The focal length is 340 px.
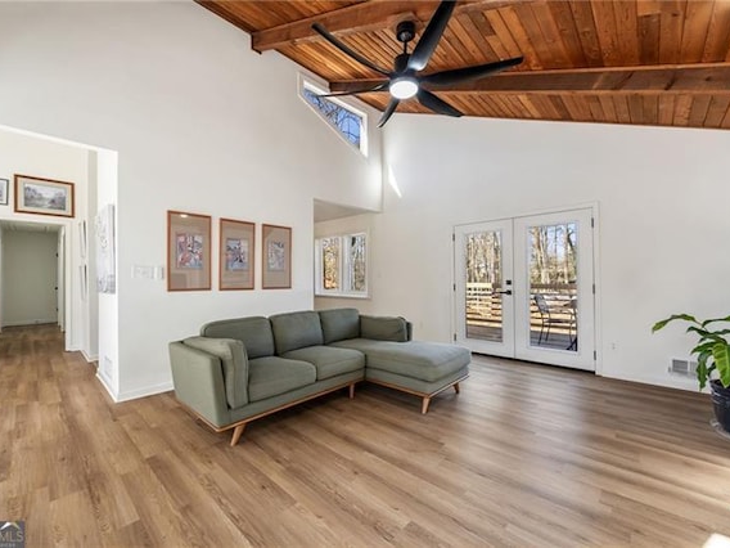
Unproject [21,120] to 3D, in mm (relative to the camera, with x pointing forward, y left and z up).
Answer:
(2673, 2787, 1244)

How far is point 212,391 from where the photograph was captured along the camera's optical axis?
229cm

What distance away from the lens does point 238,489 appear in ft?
6.20

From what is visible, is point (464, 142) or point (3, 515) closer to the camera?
point (3, 515)

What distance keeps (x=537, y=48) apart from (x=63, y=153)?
6672 millimetres

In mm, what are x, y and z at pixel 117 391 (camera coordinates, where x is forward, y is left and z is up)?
(3207, 2388, -1131)

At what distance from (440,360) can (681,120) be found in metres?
3.36

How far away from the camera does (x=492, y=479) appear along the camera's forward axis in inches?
79.4

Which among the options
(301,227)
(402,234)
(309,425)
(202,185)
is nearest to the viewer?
(309,425)

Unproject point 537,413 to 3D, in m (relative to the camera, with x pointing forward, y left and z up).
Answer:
(2.99, -1.49, -1.21)

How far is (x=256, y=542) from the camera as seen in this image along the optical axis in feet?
4.99

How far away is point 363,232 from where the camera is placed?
6.61 metres

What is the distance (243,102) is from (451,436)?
4.28m

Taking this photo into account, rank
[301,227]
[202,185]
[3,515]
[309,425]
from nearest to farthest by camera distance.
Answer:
[3,515]
[309,425]
[202,185]
[301,227]

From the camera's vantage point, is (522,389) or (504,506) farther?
(522,389)

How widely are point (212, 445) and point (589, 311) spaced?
4.29 m

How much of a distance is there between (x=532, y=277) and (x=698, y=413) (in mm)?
2097

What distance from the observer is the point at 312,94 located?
524cm

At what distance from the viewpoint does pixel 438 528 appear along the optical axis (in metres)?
1.63

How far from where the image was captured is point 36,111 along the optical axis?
275 centimetres

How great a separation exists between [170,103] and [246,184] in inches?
43.5

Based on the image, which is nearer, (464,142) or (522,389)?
(522,389)

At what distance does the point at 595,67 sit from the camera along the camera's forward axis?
9.96 feet
